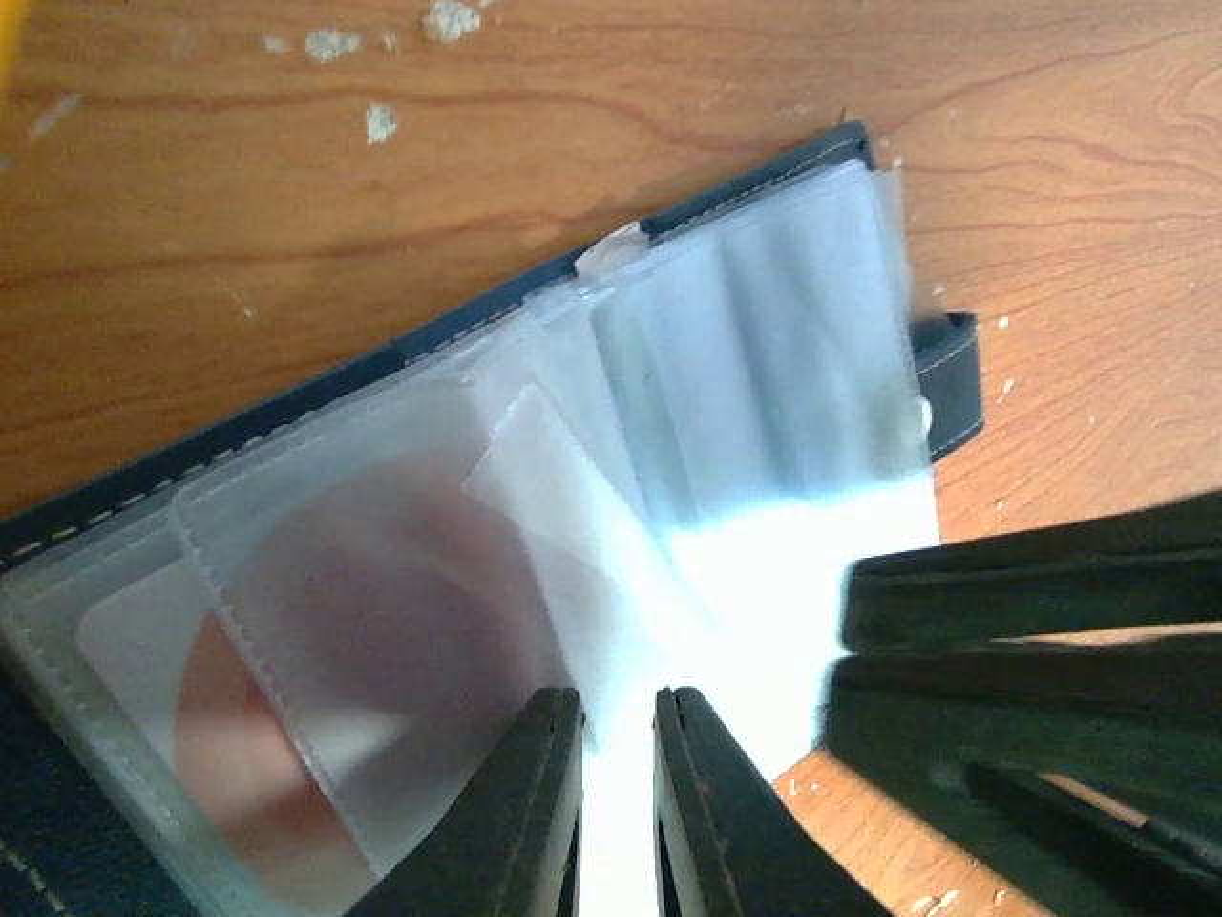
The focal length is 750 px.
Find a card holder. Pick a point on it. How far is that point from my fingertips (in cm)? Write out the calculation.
Where the fingertips would meet: at (615, 734), depth ≈ 9.5 cm
Card holder: at (548, 476), depth ≈ 9.6 cm
Ahead = object depth - fingertip depth = 9.6 - 9.5 = 0.1 cm
Right of the fingertips ≈ -0.8 cm
Down from the fingertips ≈ -3.3 cm
Straight-line distance = √(ahead² + right² + down²) = √(0.1² + (-0.8)² + (-3.3)²) = 3.4 cm
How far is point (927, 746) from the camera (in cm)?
8.1
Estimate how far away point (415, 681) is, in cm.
8.9
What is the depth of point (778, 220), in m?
0.113
